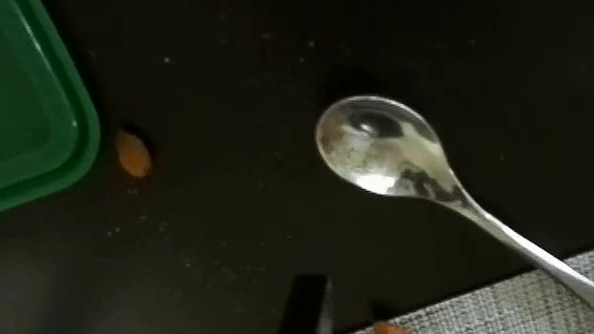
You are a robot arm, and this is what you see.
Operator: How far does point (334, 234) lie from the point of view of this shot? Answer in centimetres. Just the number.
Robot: 27.8
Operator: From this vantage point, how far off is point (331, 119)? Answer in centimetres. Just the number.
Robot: 24.3
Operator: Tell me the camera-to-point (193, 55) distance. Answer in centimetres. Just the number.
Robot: 25.6
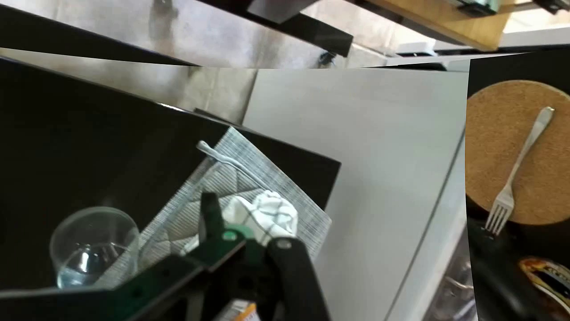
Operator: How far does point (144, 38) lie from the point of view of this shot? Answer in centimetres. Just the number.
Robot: 98.7
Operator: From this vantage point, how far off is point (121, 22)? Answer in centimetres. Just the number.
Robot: 95.9
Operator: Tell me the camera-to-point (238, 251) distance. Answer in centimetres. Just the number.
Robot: 10.4
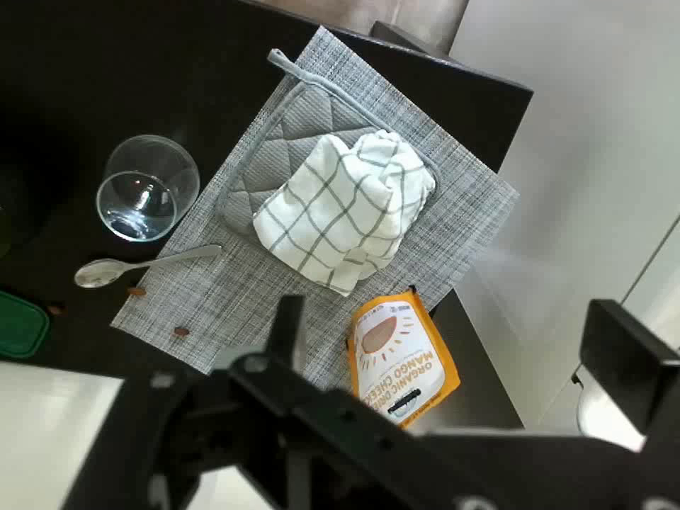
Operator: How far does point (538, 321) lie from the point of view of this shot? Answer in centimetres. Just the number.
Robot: 68.3
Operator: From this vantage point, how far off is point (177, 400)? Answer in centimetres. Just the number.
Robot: 10.1
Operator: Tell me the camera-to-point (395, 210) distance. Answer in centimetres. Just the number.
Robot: 50.7
